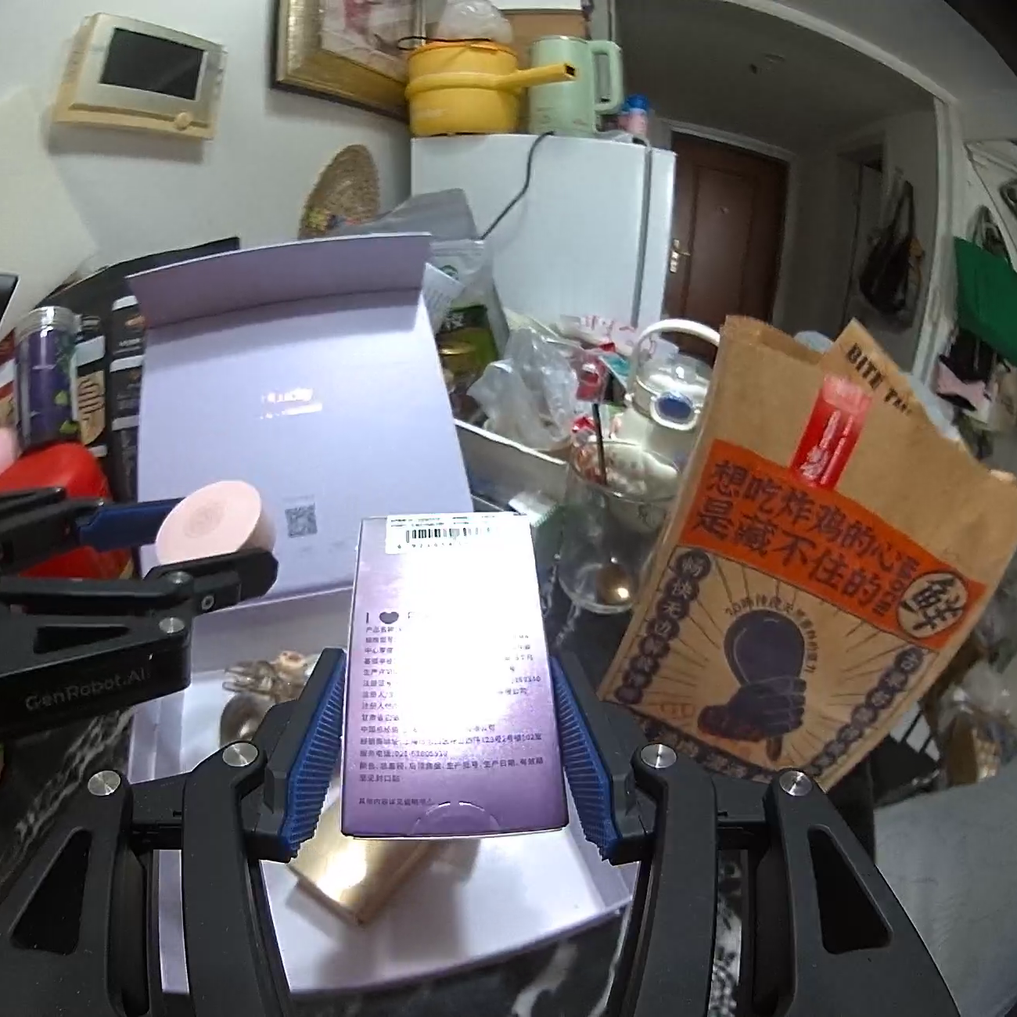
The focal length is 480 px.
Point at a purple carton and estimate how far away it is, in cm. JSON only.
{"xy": [449, 732], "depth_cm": 10.2}
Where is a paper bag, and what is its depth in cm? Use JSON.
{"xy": [835, 545], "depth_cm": 13.4}
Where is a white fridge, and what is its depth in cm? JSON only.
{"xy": [583, 245], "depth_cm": 74.8}
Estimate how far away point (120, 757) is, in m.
0.23
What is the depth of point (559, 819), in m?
0.09
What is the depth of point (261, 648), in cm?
29.6
